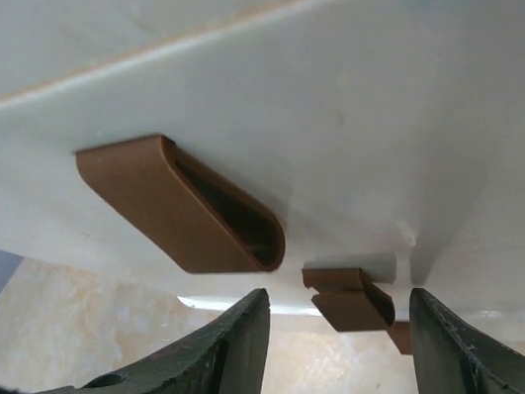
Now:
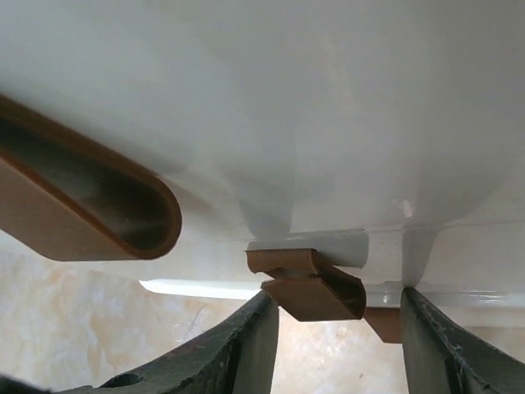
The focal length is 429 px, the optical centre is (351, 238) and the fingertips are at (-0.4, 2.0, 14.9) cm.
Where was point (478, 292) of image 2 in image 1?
[486, 308]
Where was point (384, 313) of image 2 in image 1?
[403, 325]
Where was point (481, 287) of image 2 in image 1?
[488, 304]
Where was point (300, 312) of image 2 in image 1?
[339, 322]
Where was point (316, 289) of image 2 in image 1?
[357, 302]
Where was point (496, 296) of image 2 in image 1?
[502, 312]
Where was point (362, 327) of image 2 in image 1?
[380, 340]
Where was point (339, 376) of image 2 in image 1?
[357, 386]
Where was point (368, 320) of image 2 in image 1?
[389, 332]
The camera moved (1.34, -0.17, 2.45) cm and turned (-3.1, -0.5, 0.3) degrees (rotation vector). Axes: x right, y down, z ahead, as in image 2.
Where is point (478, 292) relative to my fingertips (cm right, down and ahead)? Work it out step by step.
Same point in image 1: (486, 308)
Lens distortion: too large to triangulate
Estimated depth ≈ 13.8 cm
Right of the camera = (x - centre x) × depth / focal length = (478 - 351) × 13.8 / 429 = 4.1 cm
Down from the camera = (y - centre y) × depth / focal length = (292 - 238) × 13.8 / 429 = 1.7 cm
From the fingertips = (right, down, depth) - fingertips = (4.1, 1.7, 13.8) - (-0.4, 2.0, 14.9) = (4.5, -0.3, -1.1) cm
Would closing now pinch that exact spot? maybe
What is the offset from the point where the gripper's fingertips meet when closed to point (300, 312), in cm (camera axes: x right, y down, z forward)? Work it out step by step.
Same point in image 1: (339, 322)
Lens distortion: small
Corrected for the turn = (339, 322) rotated by (3.1, 0.5, -0.3) degrees = (343, 298)
Parallax in x = 343 - 300 = 43 px
Pixels from centre = 343 - 351 = -8 px
Depth = (focal length × move right - pixels from centre × move ahead) / parallax = (429 × 1.34 - (-8) × 2.45) / 43 = (574.86 - (-19.6)) / 43 = 594.46 / 43 = 13.8 cm
Right of the camera = (x - centre x) × depth / focal length = (300 - 351) × 13.8 / 429 = -1.6 cm
Down from the camera = (y - centre y) × depth / focal length = (312 - 238) × 13.8 / 429 = 2.4 cm
From the fingertips = (right, down, depth) - fingertips = (-1.6, 2.4, 13.8) - (-0.4, 2.0, 14.9) = (-1.2, 0.4, -1.1) cm
Would closing now pinch that exact spot? yes
